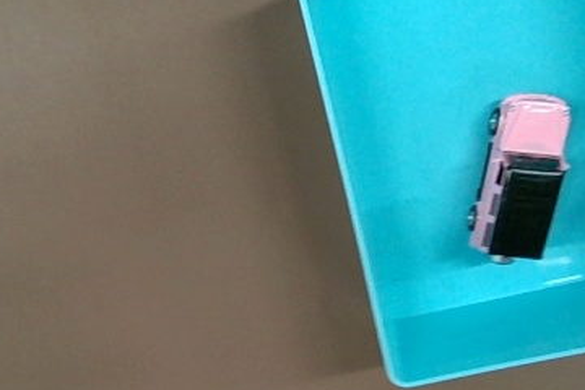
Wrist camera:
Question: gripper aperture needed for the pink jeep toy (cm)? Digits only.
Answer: 5.4

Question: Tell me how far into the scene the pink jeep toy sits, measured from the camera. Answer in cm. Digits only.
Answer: 44.8

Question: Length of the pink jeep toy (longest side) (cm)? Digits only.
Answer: 12.4

